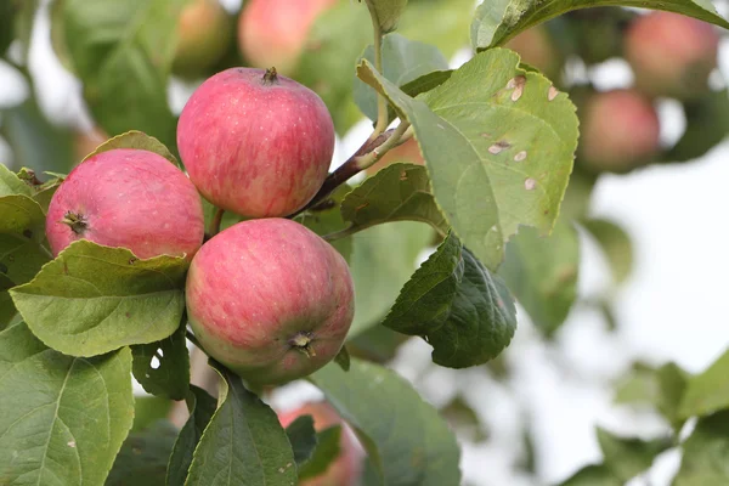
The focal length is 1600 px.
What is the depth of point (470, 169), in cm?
59.7
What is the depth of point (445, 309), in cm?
67.8
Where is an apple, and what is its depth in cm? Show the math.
Position in the image: (270, 300)
Edges: (195, 256), (343, 342)
Apparent span = √((343 − 195)² + (342 − 256)²) = 171 px
True span ≈ 6.9 cm
Distance = focal length × true span ÷ apparent span = 1600 × 6.9 ÷ 171 = 64.6 cm
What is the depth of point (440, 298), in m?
0.67
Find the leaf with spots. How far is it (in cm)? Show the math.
Position in the image: (491, 148)
Edges: (455, 71), (542, 233)
Apparent span = √((542 − 455)² + (233 − 71)²) = 184 px
True span ≈ 7.0 cm
Distance = focal length × true span ÷ apparent span = 1600 × 7.0 ÷ 184 = 60.9 cm
